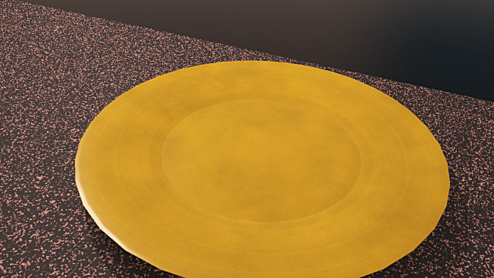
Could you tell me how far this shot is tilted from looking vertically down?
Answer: 54°
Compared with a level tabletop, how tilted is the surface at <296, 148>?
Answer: 0°
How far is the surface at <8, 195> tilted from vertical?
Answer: 90°
